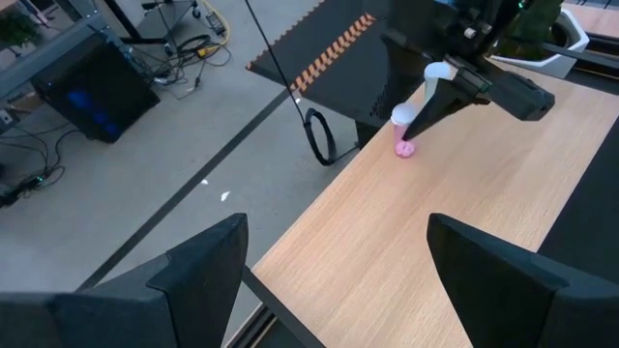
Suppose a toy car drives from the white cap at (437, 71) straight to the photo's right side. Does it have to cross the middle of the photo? No
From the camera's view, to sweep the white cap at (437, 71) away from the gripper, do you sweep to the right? Yes
